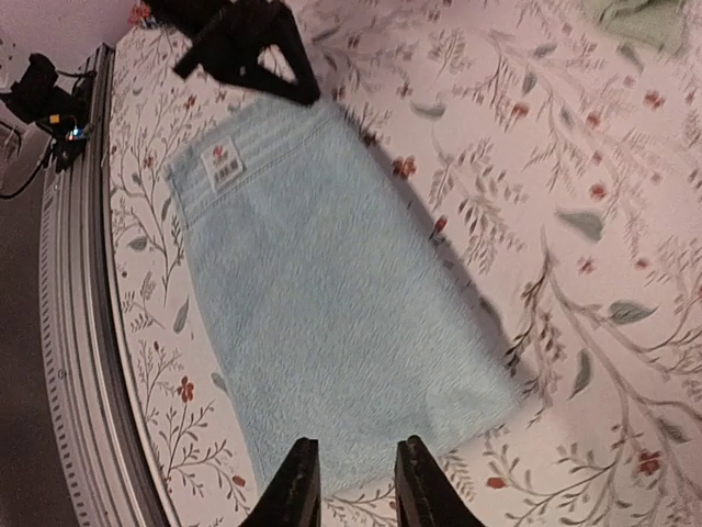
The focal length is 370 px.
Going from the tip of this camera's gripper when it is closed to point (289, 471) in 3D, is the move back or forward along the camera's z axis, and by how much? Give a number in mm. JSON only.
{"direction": "back", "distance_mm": 19}

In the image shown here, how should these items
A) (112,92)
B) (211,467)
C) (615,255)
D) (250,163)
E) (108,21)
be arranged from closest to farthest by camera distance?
(615,255) < (211,467) < (250,163) < (112,92) < (108,21)

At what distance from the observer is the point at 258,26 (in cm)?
19.3

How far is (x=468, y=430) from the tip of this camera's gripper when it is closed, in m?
0.107

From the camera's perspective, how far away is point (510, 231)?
0.209 meters

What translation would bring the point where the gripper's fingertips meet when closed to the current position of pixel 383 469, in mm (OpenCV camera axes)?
(15, 63, 92)

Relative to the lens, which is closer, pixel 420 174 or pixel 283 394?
pixel 283 394

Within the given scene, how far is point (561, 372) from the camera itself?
178 millimetres

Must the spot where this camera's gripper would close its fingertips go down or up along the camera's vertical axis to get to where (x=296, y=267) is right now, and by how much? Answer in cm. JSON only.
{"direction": "up", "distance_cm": 4.8}

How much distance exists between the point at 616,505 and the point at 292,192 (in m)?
0.289

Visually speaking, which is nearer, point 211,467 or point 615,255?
point 615,255

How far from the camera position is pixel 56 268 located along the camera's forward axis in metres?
0.361

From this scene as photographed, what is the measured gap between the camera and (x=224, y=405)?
0.239 metres

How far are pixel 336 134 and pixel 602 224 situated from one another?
190 millimetres

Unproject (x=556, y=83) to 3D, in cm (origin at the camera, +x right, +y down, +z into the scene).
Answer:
(14.8, -12.8, 22.3)

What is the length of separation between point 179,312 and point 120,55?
0.506 m

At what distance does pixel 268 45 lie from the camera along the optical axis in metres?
0.221

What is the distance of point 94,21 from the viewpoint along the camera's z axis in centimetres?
49.4

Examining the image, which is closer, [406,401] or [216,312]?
[406,401]

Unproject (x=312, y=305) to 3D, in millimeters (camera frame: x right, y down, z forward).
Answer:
(-25, 27, 225)

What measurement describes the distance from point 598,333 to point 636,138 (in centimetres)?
13.6

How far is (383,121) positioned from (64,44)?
0.711 metres

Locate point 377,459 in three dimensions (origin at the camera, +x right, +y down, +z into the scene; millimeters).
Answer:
(14, 110, 188)

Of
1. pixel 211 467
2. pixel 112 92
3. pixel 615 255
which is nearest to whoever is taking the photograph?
pixel 615 255

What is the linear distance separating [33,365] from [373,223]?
0.455m

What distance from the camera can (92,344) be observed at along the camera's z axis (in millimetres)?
305

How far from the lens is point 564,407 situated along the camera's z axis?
0.172 m
